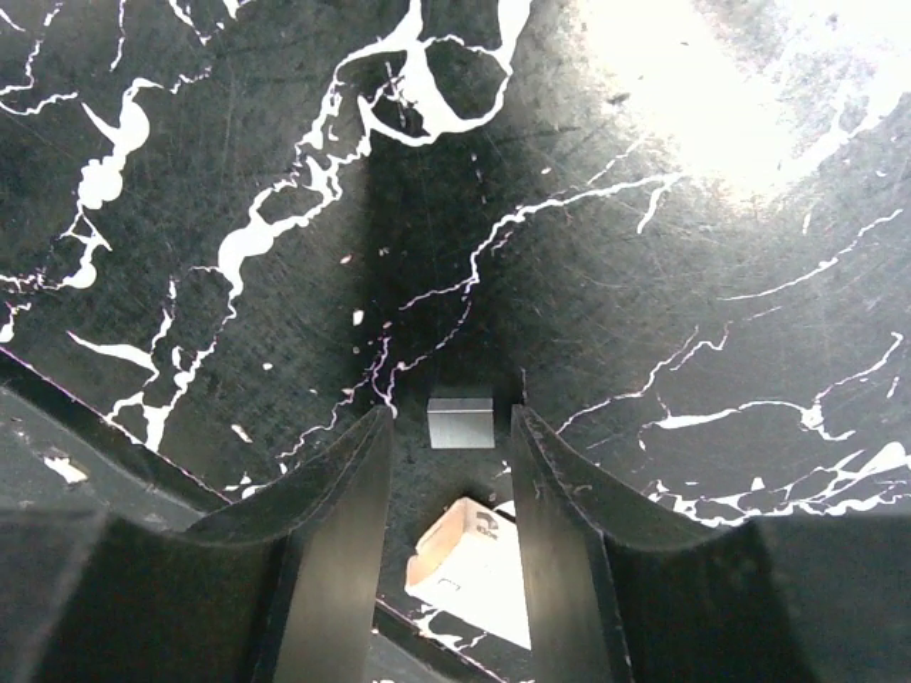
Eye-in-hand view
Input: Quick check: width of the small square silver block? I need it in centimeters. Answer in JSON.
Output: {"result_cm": 1.7}
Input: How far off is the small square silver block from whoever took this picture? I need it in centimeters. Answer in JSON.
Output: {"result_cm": 14.7}
